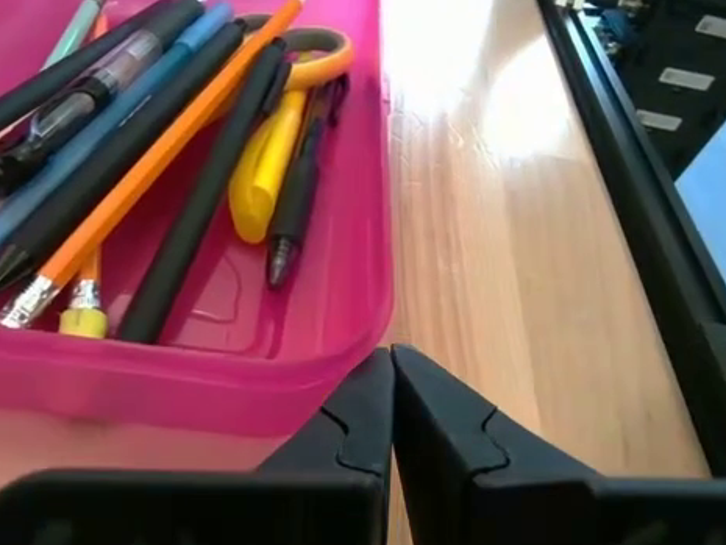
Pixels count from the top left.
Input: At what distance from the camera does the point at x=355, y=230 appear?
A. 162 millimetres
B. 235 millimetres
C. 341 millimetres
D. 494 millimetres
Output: A. 162 millimetres
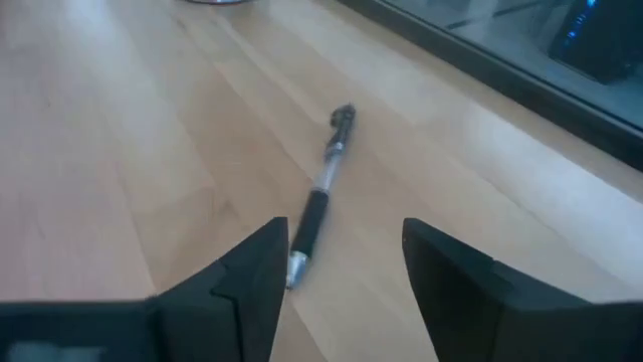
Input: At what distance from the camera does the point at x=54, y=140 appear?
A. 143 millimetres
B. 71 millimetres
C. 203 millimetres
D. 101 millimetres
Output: C. 203 millimetres
